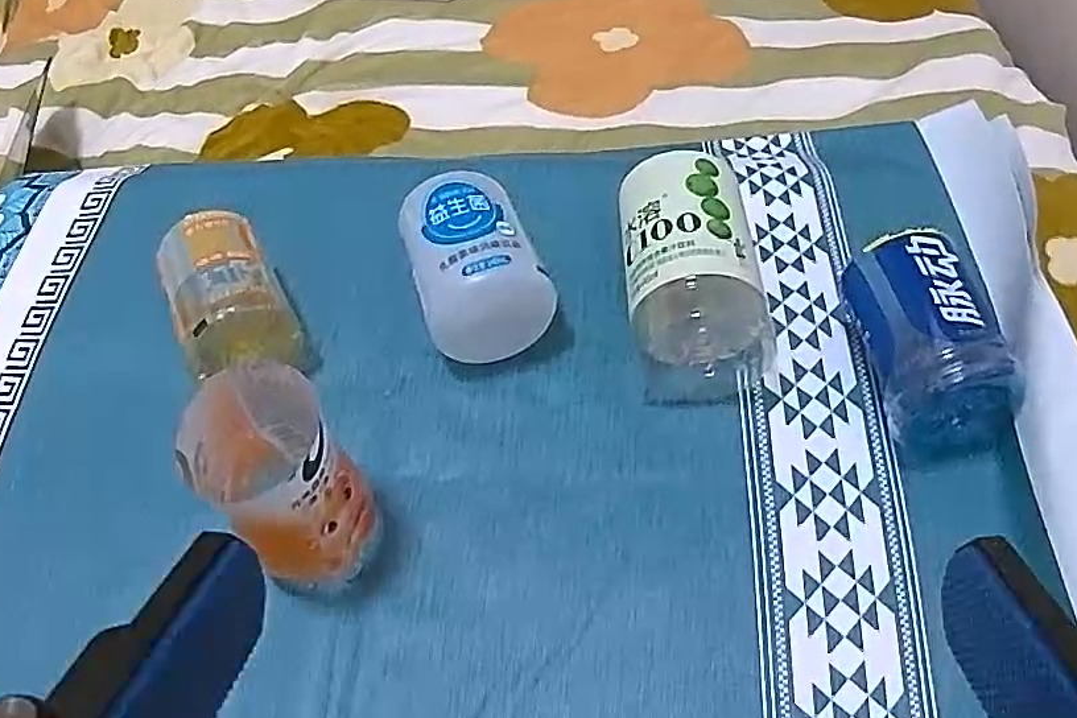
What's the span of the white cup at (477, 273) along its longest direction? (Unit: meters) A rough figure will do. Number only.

0.09

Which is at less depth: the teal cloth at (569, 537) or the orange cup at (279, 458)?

orange cup

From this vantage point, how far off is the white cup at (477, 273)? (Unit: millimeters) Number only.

346

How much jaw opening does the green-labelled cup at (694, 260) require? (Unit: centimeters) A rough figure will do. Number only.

6

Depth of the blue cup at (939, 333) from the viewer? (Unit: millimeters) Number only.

320

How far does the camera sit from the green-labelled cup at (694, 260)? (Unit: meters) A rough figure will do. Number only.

0.34

